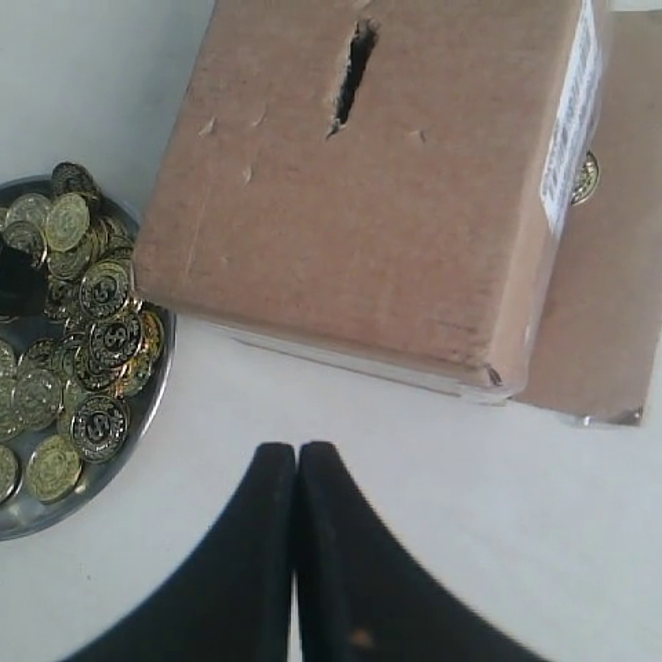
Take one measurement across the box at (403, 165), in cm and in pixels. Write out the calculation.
Actual size ≈ 14.4 cm
Edge pixels: (182, 108), (565, 208)
Size in pixels = √((565 - 182)² + (208 - 108)²) = 396 px
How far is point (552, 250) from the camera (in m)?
0.249
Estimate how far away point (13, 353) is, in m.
0.371
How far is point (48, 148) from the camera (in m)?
0.429
